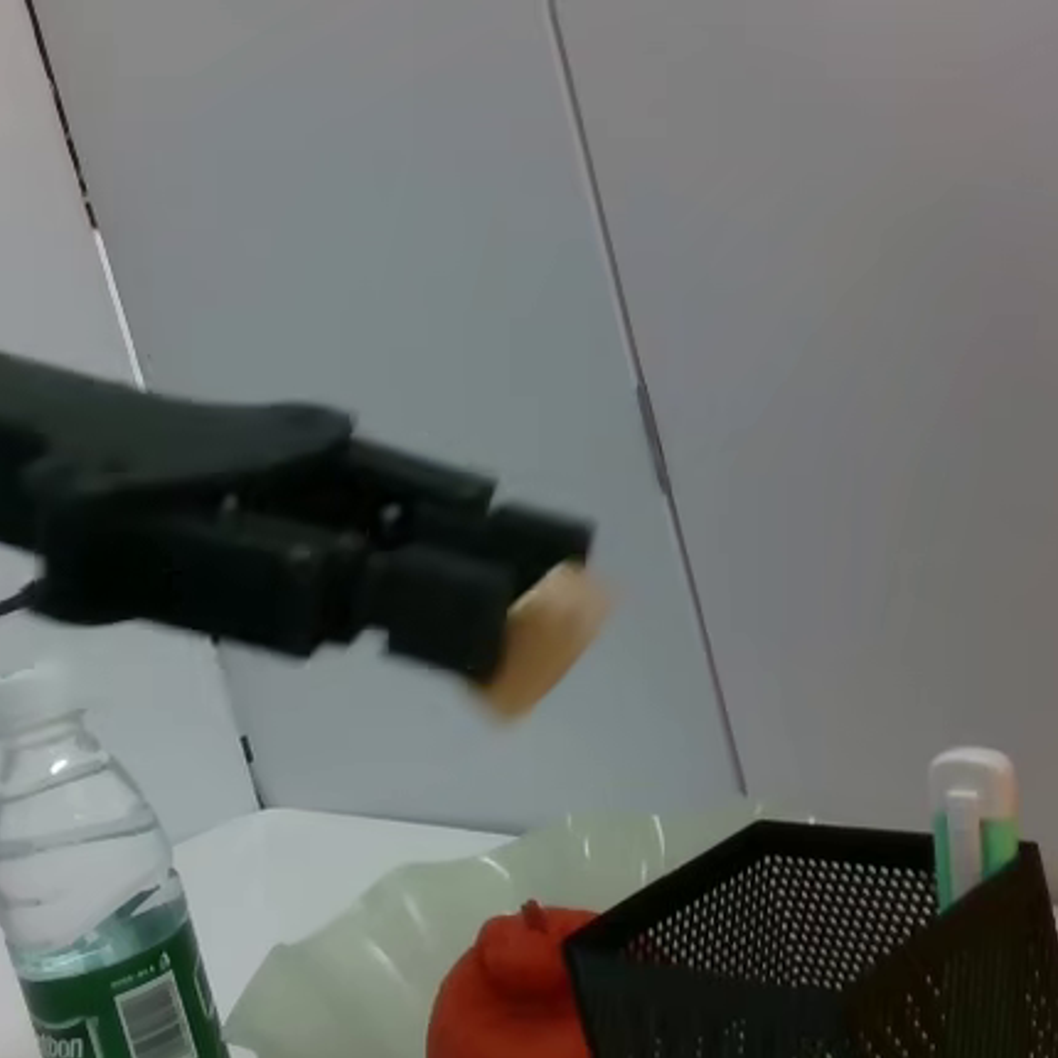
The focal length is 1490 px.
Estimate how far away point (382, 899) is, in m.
0.562
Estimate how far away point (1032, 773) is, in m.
0.532
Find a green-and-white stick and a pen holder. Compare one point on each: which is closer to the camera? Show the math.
Green-and-white stick: pixel (965, 830), depth ~ 30.2 cm
Pen holder: pixel (830, 1010), depth ~ 26.7 cm
Compare the depths: 26.7 < 30.2
Answer: pen holder
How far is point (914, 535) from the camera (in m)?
0.541
